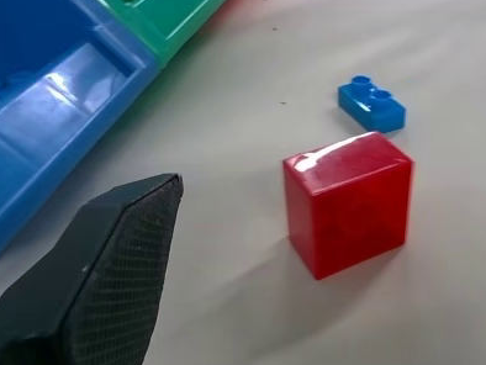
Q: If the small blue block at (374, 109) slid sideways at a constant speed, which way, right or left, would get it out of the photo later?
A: Left.
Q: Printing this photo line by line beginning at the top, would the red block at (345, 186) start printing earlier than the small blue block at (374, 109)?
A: No.
